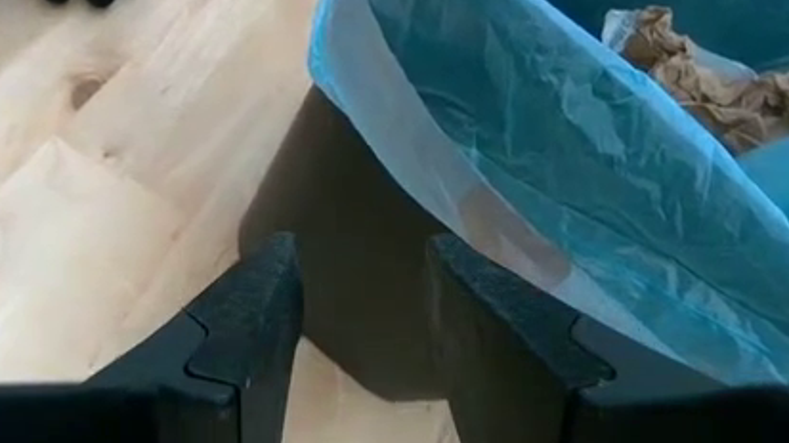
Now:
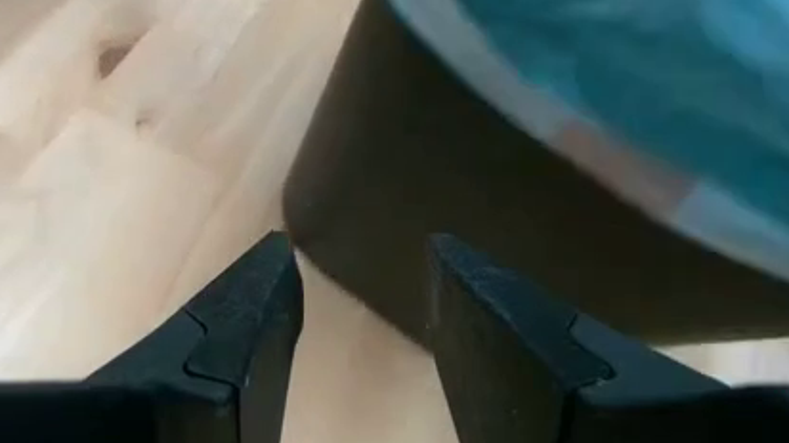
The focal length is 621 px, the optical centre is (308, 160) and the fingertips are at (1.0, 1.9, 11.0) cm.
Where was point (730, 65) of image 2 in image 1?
[613, 163]
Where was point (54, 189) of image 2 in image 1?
[19, 214]
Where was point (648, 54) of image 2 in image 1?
[542, 142]
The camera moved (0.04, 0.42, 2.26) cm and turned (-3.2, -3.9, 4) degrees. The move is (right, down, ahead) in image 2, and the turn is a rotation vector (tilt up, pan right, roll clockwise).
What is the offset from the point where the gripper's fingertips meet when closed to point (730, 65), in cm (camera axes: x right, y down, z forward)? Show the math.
In image 1: (613, 163)
Lens distortion: small
Corrected for the turn = (613, 163) rotated by (3.2, 3.9, -4) degrees = (666, 104)
Shift in x = 666 − 730 = -64 px
Pixels from centre = 666 − 308 = 358 px
Depth = (focal length × move right − pixels from centre × move ahead) / shift = (621 × 0.04 − 358 × 2.26) / (-64) = (24.84 − 809.08) / (-64) = -784.24 / (-64) = 12.3 cm
Right of the camera = (x − centre x) × depth / focal length = (730 − 308) × 12.3 / 621 = 8.4 cm
Down from the camera = (y − centre y) × depth / focal length = (65 − 160) × 12.3 / 621 = -1.9 cm
Offset = (right, down, depth) − fingertips = (8.4, -1.9, 12.3) − (1.0, 1.9, 11.0) = (7.4, -3.8, 1.3) cm
Is that point where the fingertips would close? no
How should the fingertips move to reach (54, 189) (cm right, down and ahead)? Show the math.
In image 1: (19, 214)
Lens distortion: small
Corrected for the turn = (19, 214) rotated by (3.2, 3.9, -4) degrees = (73, 196)
Shift in x = 73 − 54 = 19 px
Pixels from centre = 73 − 308 = -235 px
Depth = (focal length × move right − pixels from centre × move ahead) / shift = (621 × 0.04 − (-235) × 2.26) / 19 = (24.84 − (-531.1)) / 19 = 555.94 / 19 = 29.3 cm
Right of the camera = (x − centre x) × depth / focal length = (54 − 308) × 29.3 / 621 = -12.0 cm
Down from the camera = (y − centre y) × depth / focal length = (189 − 160) × 29.3 / 621 = 1.4 cm
Offset = (right, down, depth) − fingertips = (-12.0, 1.4, 29.3) − (1.0, 1.9, 11.0) = (-13.0, -0.5, 18.3) cm
Is that point where the fingertips would close? no
